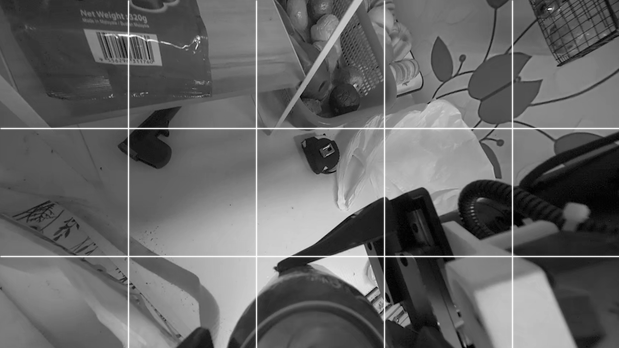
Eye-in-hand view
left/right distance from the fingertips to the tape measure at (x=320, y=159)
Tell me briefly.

Probably 1.5 cm to the right.

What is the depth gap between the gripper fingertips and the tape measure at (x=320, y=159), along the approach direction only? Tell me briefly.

Around 41.6 cm to go.

